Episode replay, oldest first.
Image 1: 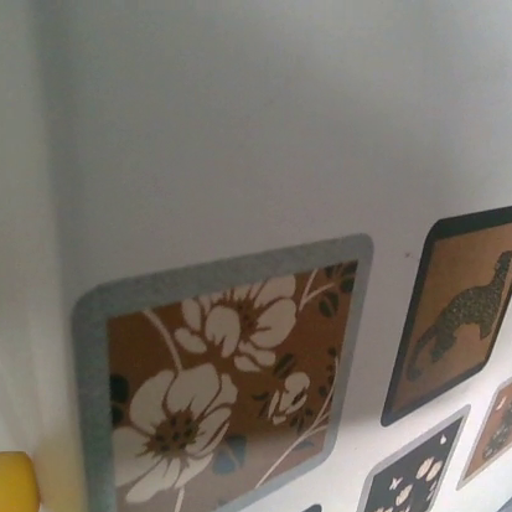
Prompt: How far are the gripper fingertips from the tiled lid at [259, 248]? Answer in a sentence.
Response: Distance from the claw tips to the tiled lid at [259, 248] is estimated at 4.8 centimetres.

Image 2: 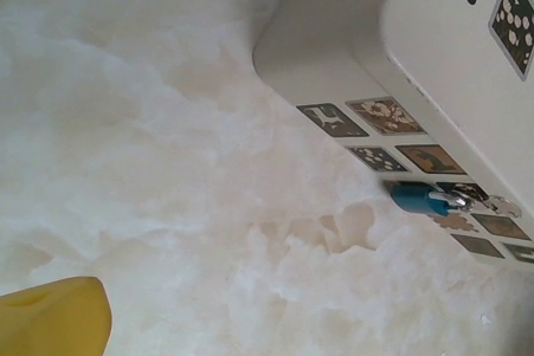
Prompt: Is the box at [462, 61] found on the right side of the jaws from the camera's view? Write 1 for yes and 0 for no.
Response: 1

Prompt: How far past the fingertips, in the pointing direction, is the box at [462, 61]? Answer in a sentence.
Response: The box at [462, 61] lies ahead of the gripper tips, along the gripper axis, by 10.7 centimetres.

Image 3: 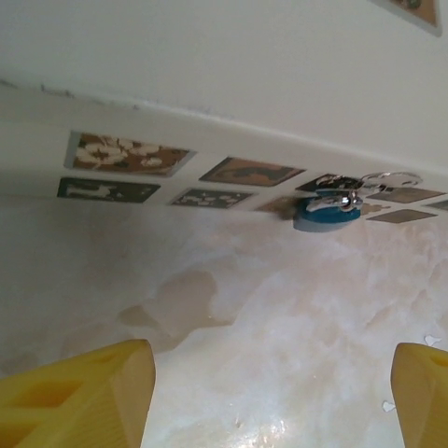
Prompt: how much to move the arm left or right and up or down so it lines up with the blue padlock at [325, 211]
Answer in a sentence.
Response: The gripper is lined up with the blue padlock at [325, 211] once it moves 2.1 centimetres right and 1.2 centimetres up.

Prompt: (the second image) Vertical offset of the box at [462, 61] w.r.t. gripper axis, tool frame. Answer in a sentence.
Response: The vertical component of the box at [462, 61]'s offset from the gripper axis, in the wrist image, is 1.8 centimetres up.

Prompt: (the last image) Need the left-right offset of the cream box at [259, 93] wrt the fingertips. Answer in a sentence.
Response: The lateral offset of the cream box at [259, 93] from the gripper fingertips is 0.3 centimetres left.

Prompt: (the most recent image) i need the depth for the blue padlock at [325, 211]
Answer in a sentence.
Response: Along the camera's viewing axis, the blue padlock at [325, 211] is 14.9 centimetres out.

